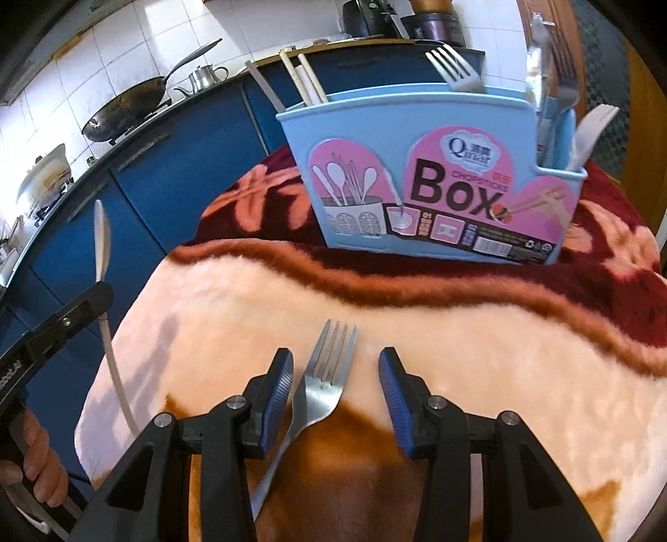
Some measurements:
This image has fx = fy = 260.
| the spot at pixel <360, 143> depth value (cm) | 12 |
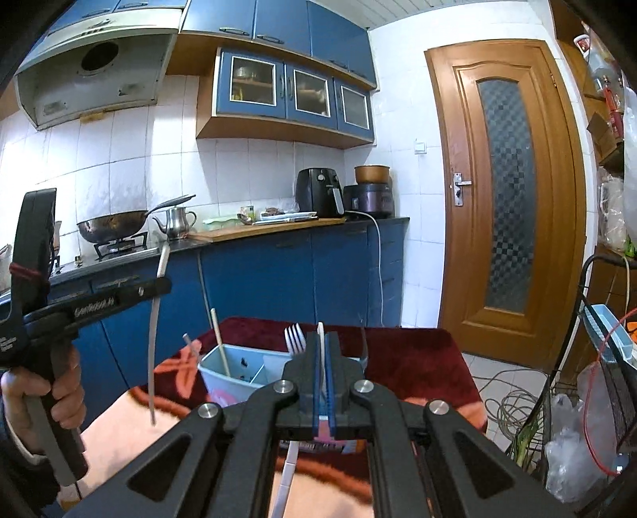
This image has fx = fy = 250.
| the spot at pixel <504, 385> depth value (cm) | 91 |
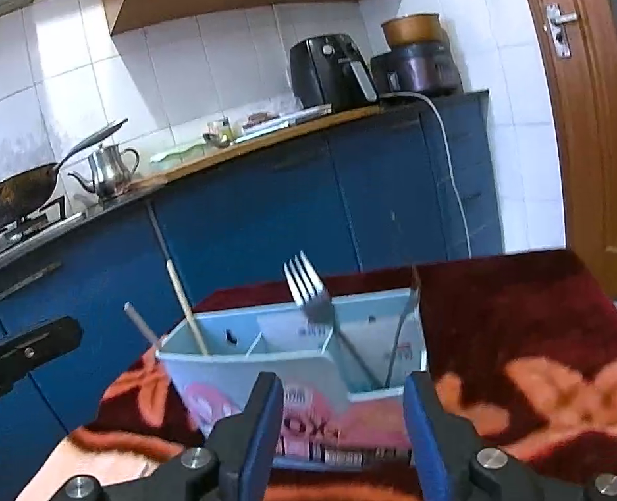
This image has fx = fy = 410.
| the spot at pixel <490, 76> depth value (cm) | 131 |
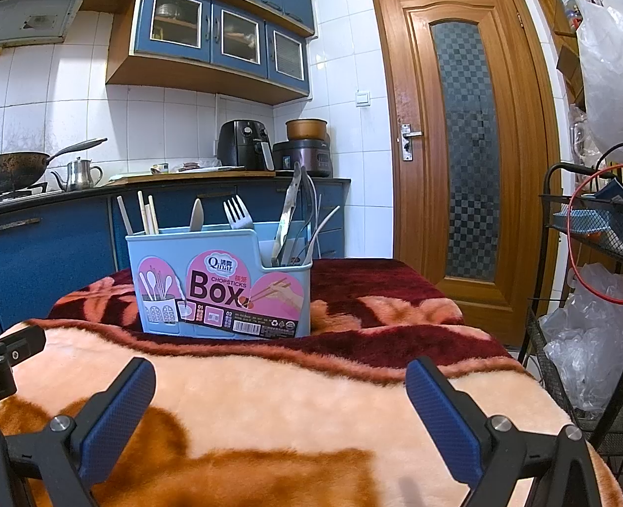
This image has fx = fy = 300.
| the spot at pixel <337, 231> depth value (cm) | 164 |
